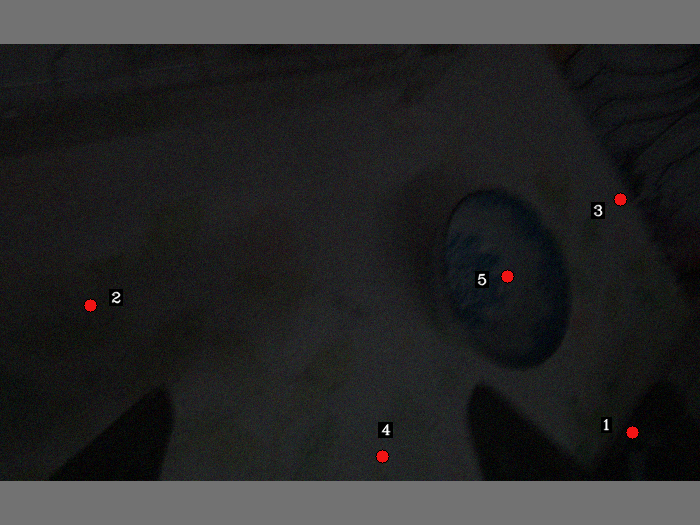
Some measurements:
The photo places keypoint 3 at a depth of 419 mm.
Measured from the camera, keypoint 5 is 277 mm away.
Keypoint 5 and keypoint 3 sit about 269 mm from each other.
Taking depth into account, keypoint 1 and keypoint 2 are 457 mm apart.
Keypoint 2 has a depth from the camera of 167 mm.
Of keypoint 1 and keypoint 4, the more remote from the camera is keypoint 1.
